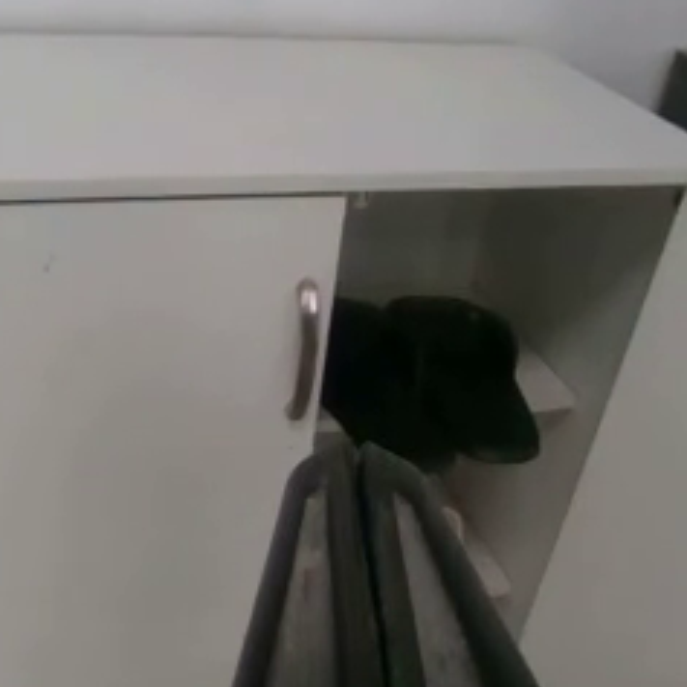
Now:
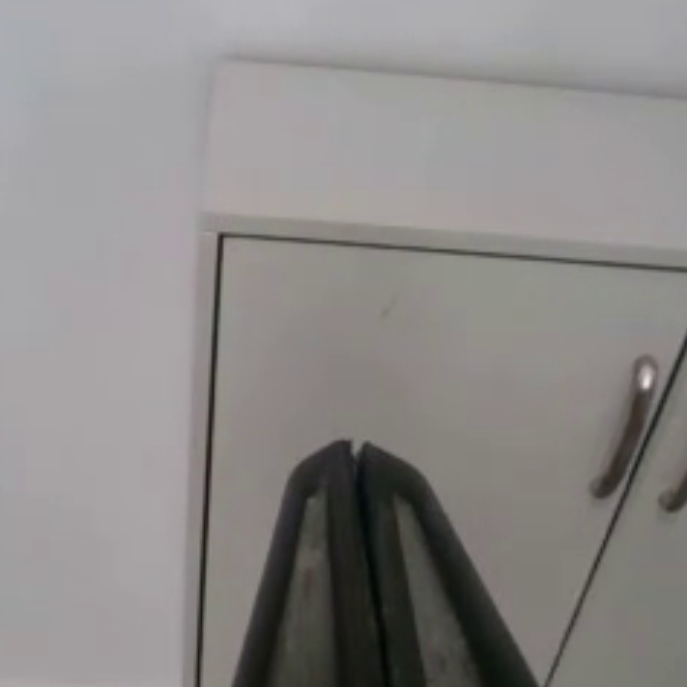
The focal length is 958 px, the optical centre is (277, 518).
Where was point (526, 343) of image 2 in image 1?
[189, 282]
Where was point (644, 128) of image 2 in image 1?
[292, 72]
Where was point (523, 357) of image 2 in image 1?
[190, 296]
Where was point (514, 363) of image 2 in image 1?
[183, 303]
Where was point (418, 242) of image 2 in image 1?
[59, 193]
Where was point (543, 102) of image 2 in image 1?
[196, 55]
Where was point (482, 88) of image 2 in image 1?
[138, 45]
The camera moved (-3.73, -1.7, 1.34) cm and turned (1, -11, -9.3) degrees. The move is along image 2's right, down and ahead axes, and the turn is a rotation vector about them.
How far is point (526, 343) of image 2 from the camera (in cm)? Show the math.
Same point in image 1: (189, 282)
Lens distortion: small
Corrected for the turn = (189, 282) rotated by (-1, 11, 9.3) degrees = (411, 302)
Disparity in x = 411 - 526 = -115 px
Pixels from centre = 411 - 277 = 134 px
Depth = (focal length × move right - pixels from centre × move ahead) / disparity = (958 × (-3.73) - 134 × 1.34) / (-115) = (-3573.34 - 179.56) / (-115) = -3752.9 / (-115) = 32.6 cm
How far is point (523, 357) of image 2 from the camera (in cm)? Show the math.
Same point in image 1: (190, 296)
Lens distortion: small
Corrected for the turn = (190, 296) rotated by (-1, 11, 9.3) degrees = (409, 316)
Disparity in x = 409 - 523 = -114 px
Pixels from centre = 409 - 277 = 132 px
Depth = (focal length × move right - pixels from centre × move ahead) / disparity = (958 × (-3.73) - 132 × 1.34) / (-114) = (-3573.34 - 176.88) / (-114) = -3750.22 / (-114) = 32.9 cm
